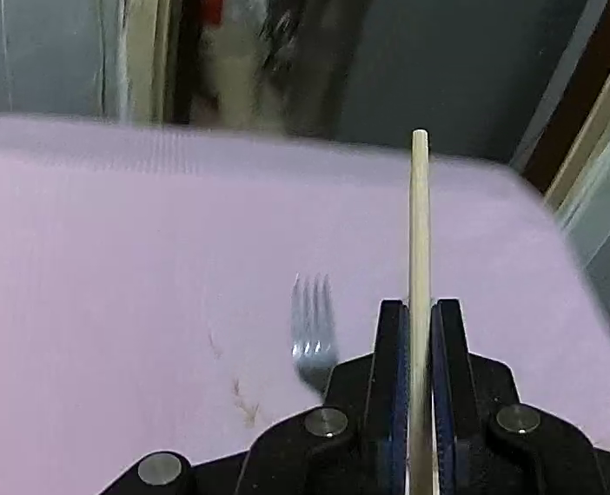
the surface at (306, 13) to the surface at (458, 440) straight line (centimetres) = 148.2
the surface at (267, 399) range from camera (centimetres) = 27.9
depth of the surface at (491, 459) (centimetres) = 7.6
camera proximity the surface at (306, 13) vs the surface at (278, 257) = surface at (278, 257)
